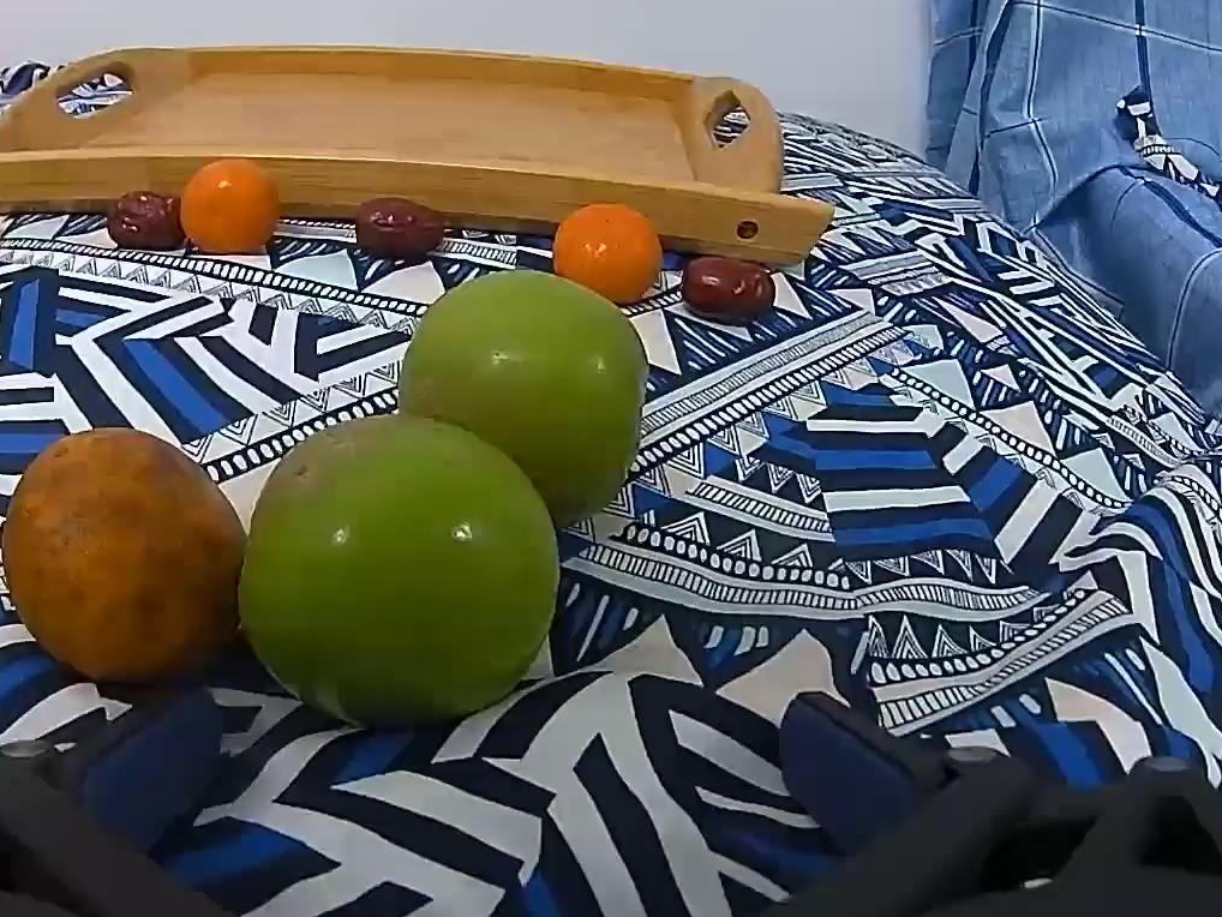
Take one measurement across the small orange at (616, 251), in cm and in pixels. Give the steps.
Physical span ~ 3.5 cm
Opposite edges: (562, 224), (659, 273)
Apparent span = sqrt((659 - 562)**2 + (273 - 224)**2) = 109 px
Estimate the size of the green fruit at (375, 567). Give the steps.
Physical span ~ 5.3 cm
Opposite edges: (246, 545), (554, 599)
Apparent span = sqrt((554 - 246)**2 + (599 - 545)**2) = 313 px
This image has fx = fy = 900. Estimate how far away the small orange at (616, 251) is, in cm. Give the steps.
Depth = focal length * physical span / apparent span = 900 * 3.5 / 109 = 28.9 cm
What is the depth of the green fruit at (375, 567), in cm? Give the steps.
Depth = focal length * physical span / apparent span = 900 * 5.3 / 313 = 15.2 cm
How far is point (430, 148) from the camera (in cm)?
38.6
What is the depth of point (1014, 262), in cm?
41.1
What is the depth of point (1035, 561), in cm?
20.9
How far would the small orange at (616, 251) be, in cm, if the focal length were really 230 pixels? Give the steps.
Depth = focal length * physical span / apparent span = 230 * 3.5 / 109 = 7.4 cm
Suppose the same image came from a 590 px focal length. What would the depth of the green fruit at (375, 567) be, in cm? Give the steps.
Depth = focal length * physical span / apparent span = 590 * 5.3 / 313 = 10.0 cm
